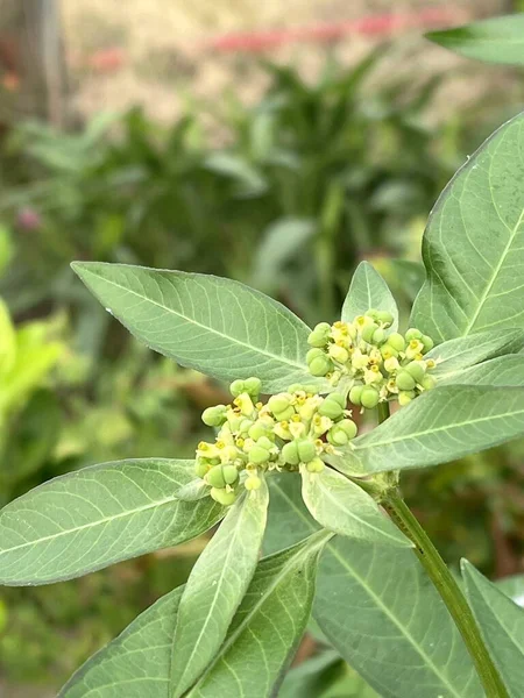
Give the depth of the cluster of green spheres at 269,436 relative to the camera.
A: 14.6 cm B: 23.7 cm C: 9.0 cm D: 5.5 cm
B
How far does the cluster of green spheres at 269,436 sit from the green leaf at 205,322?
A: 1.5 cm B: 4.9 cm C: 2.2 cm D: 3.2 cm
D
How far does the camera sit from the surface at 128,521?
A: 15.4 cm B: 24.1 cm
B
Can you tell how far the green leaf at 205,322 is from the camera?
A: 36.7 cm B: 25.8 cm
B
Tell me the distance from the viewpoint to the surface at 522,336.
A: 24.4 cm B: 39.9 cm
A
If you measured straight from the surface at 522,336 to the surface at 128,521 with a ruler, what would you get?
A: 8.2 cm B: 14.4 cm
A
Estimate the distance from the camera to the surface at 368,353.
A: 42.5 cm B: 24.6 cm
B
